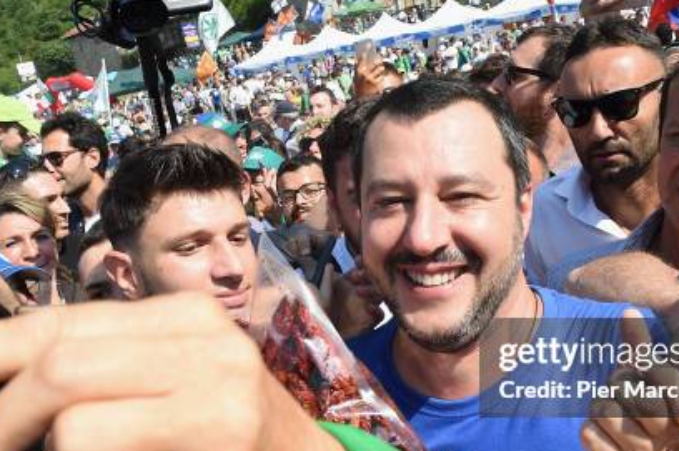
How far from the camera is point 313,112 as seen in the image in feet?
34.5

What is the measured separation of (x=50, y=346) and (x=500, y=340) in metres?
1.31

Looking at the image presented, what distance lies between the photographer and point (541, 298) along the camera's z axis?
191 cm

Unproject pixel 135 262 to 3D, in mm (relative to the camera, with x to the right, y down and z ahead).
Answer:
(-687, 125, 2678)

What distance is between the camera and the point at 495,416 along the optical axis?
1712 mm

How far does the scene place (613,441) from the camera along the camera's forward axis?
1086 millimetres

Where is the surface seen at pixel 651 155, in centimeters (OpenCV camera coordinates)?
(125, -28, 305)

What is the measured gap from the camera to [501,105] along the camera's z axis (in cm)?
203

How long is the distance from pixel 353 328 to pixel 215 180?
843 mm

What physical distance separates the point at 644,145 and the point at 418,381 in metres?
1.71

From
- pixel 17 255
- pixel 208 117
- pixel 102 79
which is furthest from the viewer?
pixel 102 79

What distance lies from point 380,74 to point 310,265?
209 cm

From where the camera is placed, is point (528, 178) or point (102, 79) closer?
point (528, 178)

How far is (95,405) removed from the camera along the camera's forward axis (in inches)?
25.6

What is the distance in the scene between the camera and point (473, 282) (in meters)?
1.80

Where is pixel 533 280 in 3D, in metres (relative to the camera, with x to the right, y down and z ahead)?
(0.75, 0.21, 2.98)

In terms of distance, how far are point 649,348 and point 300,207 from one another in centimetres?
411

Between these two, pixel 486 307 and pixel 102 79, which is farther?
pixel 102 79

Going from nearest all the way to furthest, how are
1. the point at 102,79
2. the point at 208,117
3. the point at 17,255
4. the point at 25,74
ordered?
the point at 17,255
the point at 208,117
the point at 102,79
the point at 25,74

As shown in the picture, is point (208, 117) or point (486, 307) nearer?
point (486, 307)

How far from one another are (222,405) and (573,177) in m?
2.77

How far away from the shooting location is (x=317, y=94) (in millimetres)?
10212

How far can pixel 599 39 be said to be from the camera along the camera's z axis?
312 centimetres
